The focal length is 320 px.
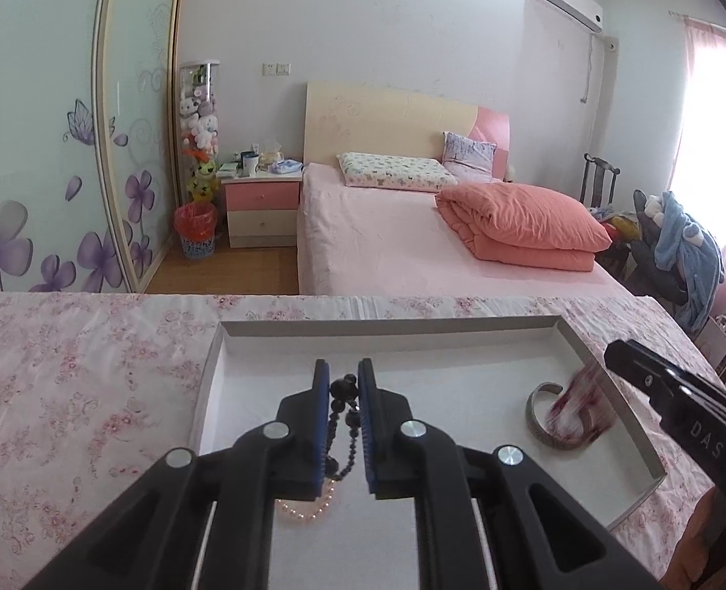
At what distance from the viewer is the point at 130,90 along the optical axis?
962mm

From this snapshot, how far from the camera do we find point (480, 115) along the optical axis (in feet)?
6.17

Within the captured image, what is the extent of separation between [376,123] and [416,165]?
0.40m

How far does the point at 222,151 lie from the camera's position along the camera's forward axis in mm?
1775

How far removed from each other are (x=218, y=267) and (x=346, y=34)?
1.66 meters

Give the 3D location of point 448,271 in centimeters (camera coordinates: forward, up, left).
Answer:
(103.0, 7.8, -28.7)

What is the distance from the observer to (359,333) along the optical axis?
9.80 inches

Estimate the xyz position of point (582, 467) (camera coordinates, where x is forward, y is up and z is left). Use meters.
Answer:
(0.175, -0.134, -0.174)

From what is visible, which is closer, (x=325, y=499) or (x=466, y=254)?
(x=325, y=499)

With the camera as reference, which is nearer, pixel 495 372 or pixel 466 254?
pixel 495 372

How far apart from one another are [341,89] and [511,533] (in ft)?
6.86

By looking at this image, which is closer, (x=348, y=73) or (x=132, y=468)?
(x=132, y=468)

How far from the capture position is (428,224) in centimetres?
132.0

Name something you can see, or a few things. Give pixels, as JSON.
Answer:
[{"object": "white tray", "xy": [651, 463]}]

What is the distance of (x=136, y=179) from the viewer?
122.5cm

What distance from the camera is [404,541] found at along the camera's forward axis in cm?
13.9

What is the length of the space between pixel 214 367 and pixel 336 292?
2.211 feet

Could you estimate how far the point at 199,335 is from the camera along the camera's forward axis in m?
0.25
